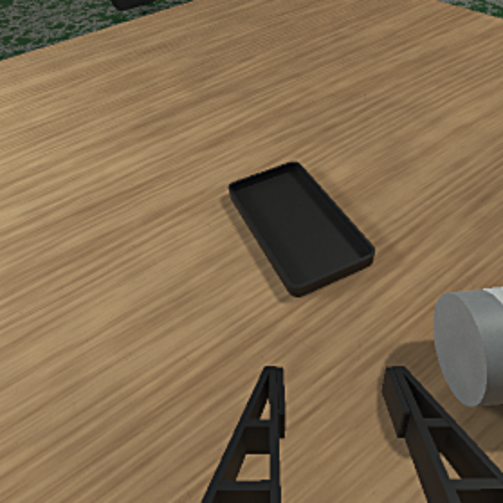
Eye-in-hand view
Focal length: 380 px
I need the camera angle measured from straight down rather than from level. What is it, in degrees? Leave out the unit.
41
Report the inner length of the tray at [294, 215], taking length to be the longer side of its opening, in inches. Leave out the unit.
4.3
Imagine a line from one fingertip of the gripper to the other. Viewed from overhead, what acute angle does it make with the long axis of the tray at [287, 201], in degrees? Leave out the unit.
65
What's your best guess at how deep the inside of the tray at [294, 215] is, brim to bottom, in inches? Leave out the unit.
0.3
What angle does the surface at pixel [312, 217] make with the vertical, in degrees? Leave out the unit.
90
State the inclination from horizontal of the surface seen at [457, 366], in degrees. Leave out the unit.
90
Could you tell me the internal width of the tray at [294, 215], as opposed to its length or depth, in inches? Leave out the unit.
2.3
